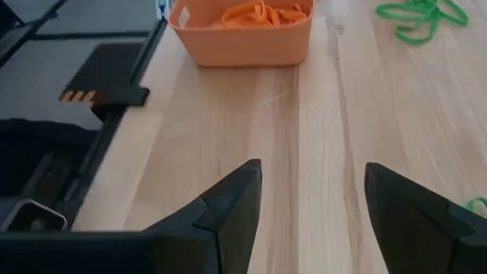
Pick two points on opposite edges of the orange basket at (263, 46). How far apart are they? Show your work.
True span: about 14.8 cm
Opposite edges: (169, 23), (311, 21)
Apparent span = sqrt((311 - 169)^2 + (23 - 21)^2) = 142 px
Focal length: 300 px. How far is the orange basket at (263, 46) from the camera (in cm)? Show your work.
Depth = focal length * true span / apparent span = 300 * 14.8 / 142 = 31.3 cm
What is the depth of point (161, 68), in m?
0.35
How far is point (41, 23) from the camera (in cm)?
191.5
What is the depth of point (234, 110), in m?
0.30
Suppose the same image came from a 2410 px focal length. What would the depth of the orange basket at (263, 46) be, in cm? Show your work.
Depth = focal length * true span / apparent span = 2410 * 14.8 / 142 = 251.2 cm
